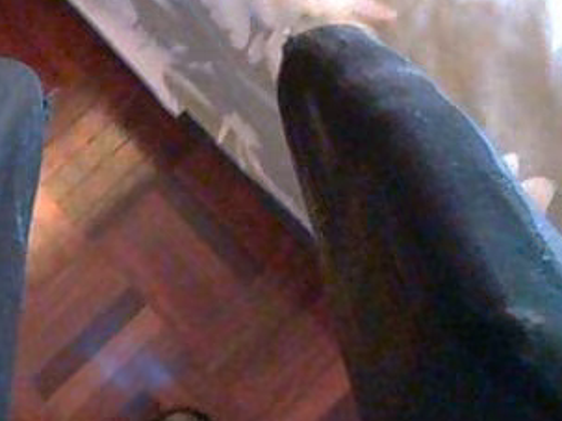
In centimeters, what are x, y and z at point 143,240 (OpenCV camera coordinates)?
(-12.9, 2.7, 69.2)

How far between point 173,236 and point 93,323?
10.8cm

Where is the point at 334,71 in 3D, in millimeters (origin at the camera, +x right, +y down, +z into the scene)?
(6, -16, 85)

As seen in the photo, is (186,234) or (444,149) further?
(186,234)

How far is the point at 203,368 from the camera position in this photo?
2.259 ft

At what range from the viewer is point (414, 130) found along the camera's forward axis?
71mm

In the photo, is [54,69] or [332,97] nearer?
[332,97]

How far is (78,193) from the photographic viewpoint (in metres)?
0.690

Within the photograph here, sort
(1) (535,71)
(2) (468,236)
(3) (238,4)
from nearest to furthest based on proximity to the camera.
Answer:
(2) (468,236) → (1) (535,71) → (3) (238,4)

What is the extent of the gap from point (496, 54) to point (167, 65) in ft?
0.847

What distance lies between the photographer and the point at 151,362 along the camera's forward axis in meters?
0.683

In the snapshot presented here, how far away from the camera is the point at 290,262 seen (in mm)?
706

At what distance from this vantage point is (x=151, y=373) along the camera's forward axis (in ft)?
2.240

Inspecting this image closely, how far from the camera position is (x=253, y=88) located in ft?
1.435

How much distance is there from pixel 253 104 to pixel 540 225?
401 mm

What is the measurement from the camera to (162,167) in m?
0.699

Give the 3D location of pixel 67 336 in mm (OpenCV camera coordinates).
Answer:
(-196, 116, 677)

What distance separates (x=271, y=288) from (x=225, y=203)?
0.088 m

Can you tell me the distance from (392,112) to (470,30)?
0.246 metres

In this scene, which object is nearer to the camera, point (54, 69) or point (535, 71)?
point (535, 71)

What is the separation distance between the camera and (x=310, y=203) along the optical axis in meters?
0.097

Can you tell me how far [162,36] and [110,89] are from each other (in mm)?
239

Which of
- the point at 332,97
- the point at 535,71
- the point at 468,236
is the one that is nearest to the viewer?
the point at 468,236
